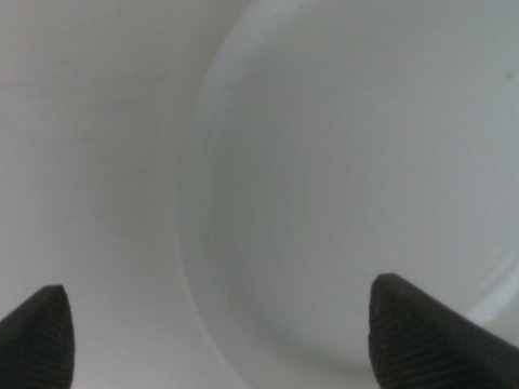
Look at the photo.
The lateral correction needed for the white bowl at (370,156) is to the right.
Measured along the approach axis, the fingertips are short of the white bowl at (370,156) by 6.8 cm.
